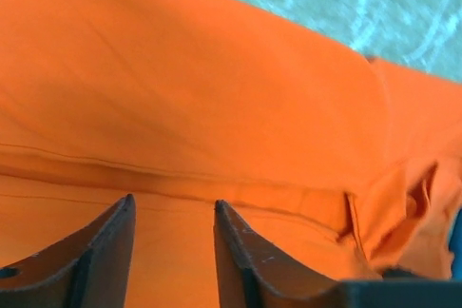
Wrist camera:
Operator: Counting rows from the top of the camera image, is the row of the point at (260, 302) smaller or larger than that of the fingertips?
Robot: larger
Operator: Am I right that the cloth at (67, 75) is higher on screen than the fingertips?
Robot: yes
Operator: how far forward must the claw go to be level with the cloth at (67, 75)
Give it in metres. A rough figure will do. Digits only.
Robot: 0.08
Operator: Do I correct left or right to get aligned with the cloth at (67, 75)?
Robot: left
